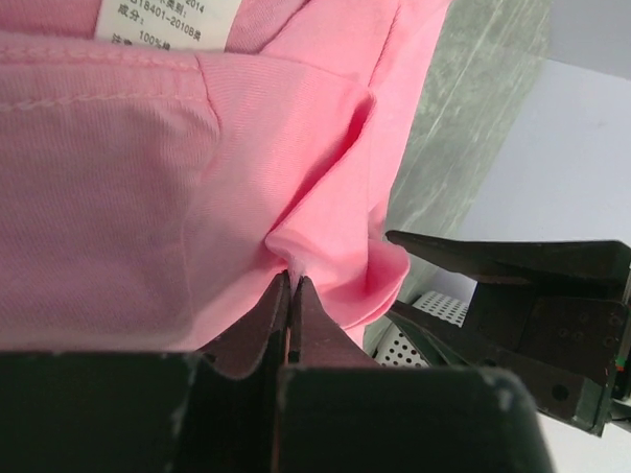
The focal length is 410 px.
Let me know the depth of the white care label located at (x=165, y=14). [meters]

0.08 meters.

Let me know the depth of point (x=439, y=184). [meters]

0.38 meters.

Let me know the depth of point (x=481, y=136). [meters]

0.43 meters.

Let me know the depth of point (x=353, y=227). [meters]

0.18 meters.

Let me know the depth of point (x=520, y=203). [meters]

0.62 meters.

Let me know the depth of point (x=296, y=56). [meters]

0.12 meters.

